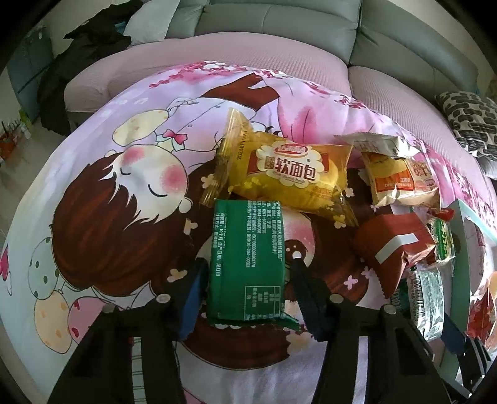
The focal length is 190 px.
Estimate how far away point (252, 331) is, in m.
0.098
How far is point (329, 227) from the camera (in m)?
0.133
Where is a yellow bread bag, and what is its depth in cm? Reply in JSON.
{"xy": [288, 173], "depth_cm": 10.4}
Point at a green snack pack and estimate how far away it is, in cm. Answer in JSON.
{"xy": [246, 258], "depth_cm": 9.8}
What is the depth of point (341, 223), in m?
0.134
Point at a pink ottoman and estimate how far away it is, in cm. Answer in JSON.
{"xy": [201, 56], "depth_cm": 33.9}
